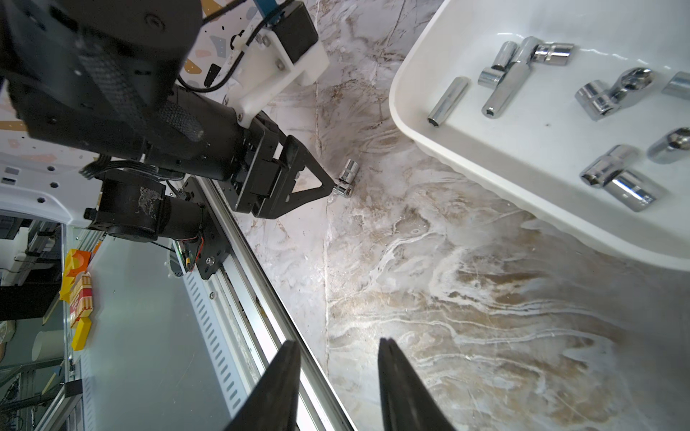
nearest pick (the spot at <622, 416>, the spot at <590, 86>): The spot at <622, 416>.
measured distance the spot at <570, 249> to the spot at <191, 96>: 11.7 inches.
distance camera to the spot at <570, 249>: 7.7 inches.
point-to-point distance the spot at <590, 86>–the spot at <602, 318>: 6.8 inches.
